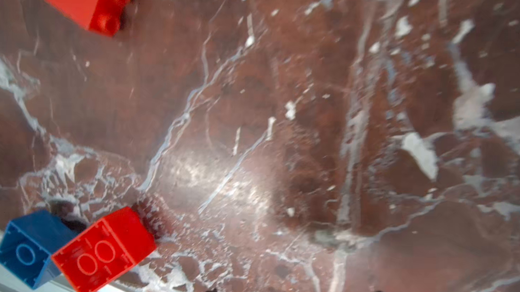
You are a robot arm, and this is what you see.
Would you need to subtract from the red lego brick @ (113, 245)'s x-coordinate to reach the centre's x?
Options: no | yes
no
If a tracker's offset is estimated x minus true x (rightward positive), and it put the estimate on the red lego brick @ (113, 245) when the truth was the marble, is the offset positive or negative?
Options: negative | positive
negative
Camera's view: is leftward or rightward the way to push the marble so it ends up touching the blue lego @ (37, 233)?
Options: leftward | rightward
leftward
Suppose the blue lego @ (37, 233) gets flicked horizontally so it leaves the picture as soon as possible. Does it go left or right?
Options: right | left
left
